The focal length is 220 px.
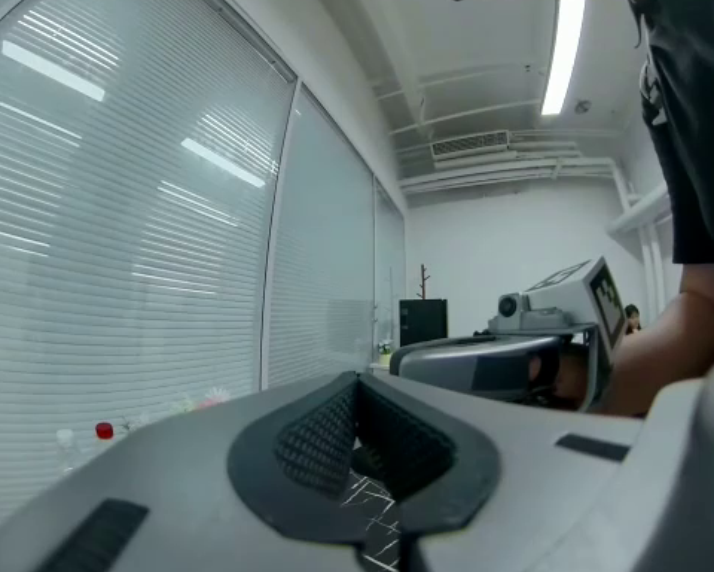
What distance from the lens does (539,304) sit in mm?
160

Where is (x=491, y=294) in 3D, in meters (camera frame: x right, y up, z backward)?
(1.640, -0.124, -2.517)

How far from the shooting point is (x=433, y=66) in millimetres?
1607

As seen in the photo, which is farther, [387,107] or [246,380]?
[387,107]

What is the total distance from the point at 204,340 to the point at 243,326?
0.151 meters

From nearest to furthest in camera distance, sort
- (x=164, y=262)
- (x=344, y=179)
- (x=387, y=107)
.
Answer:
(x=164, y=262), (x=344, y=179), (x=387, y=107)

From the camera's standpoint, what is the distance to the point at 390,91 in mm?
2042

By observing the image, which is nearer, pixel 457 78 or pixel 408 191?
pixel 457 78

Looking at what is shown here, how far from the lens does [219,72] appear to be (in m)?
0.558

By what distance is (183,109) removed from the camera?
1.575 ft

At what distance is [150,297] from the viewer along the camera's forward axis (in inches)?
18.71

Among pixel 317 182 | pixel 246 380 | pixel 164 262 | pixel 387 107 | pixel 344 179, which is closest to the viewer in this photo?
pixel 164 262

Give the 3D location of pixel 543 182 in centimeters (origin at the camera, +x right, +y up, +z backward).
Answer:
(257.9, 135.8, -236.3)

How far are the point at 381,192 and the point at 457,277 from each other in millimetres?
1447

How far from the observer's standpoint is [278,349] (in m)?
0.888

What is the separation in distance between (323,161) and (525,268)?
2.627 m

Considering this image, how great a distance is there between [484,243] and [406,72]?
219.1 cm

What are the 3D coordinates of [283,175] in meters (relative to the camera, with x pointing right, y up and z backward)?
(-0.324, 0.483, -0.883)

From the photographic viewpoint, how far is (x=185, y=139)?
51.0 centimetres

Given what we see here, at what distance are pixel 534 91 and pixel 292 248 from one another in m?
3.037

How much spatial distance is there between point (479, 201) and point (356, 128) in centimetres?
204.3

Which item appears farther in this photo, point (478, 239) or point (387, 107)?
point (478, 239)

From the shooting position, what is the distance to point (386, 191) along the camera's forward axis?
86.89 inches
